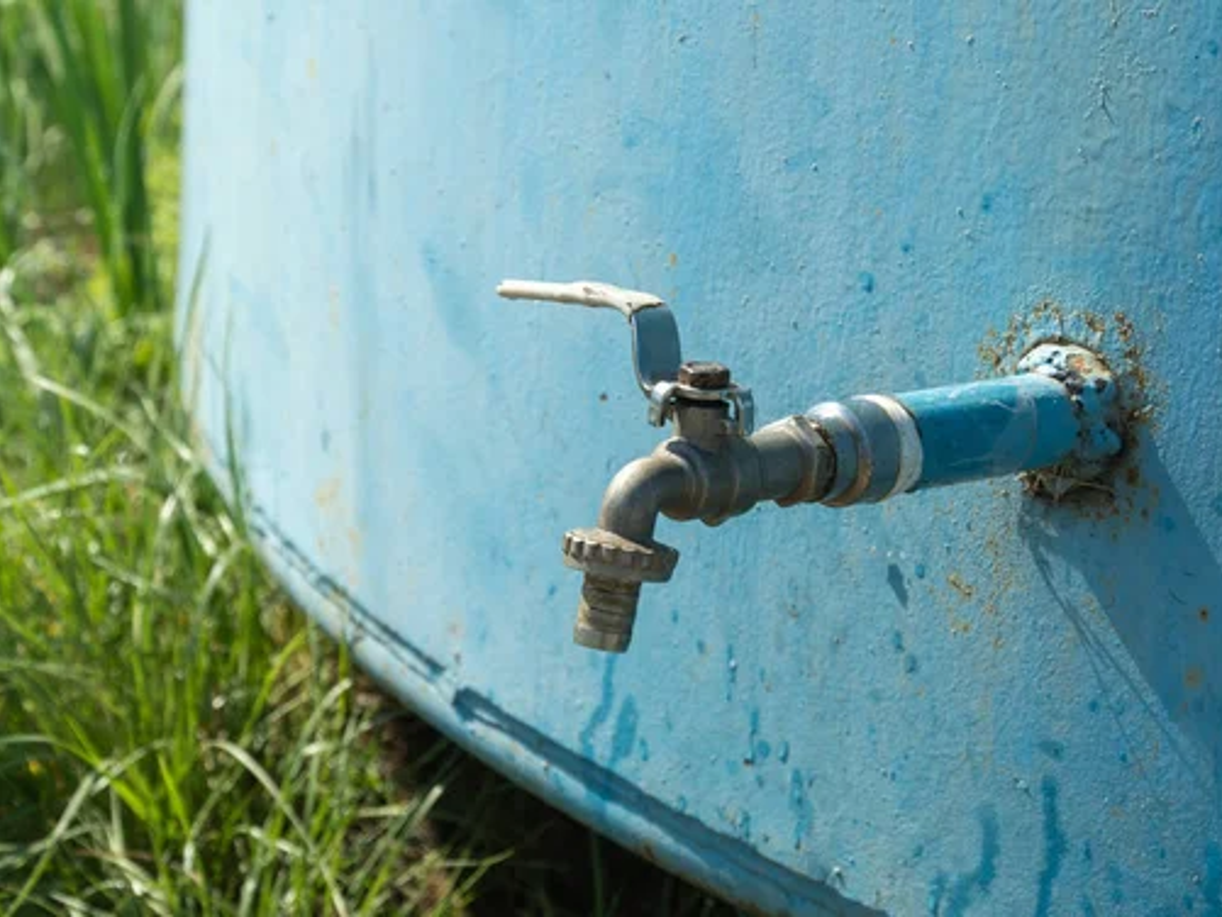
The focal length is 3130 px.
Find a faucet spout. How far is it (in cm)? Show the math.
Location: (625, 547)
Edges: (589, 645), (664, 449)
Size in pixels = sqrt((664 - 589)^2 + (645 - 449)^2) = 210 px
Real size ≈ 6.4 cm
Distance from the camera = focal length * real size / size in pixels = 3130 * 6.4 / 210 = 95.4 cm
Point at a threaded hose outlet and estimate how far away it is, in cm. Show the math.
Location: (613, 584)
Edges: (601, 649), (620, 535)
Size in pixels = sqrt((620 - 601)^2 + (649 - 535)^2) = 116 px
Real size ≈ 3.5 cm
Distance from the camera = focal length * real size / size in pixels = 3130 * 3.5 / 116 = 94.4 cm
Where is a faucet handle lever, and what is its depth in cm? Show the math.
Location: (632, 308)
Edges: (501, 281), (681, 357)
Size in pixels = sqrt((681 - 501)^2 + (357 - 281)^2) = 195 px
Real size ≈ 6.3 cm
Distance from the camera = focal length * real size / size in pixels = 3130 * 6.3 / 195 = 101.1 cm
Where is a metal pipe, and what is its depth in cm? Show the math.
Location: (991, 428)
Edges: (920, 437), (1076, 418)
Size in pixels = sqrt((1076 - 920)^2 + (437 - 418)^2) = 157 px
Real size ≈ 5.1 cm
Distance from the camera = focal length * real size / size in pixels = 3130 * 5.1 / 157 = 101.7 cm
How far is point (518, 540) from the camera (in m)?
1.271
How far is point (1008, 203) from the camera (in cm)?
103.4
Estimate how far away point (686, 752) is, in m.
1.206
